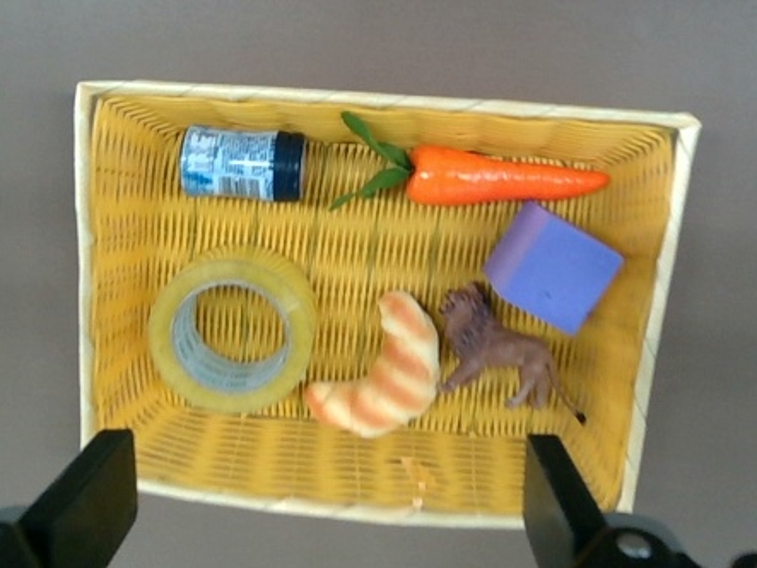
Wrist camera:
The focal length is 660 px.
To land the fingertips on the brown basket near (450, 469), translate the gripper 65 mm to the right, 166 mm down and 298 mm forward.
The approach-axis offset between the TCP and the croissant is 302 mm.
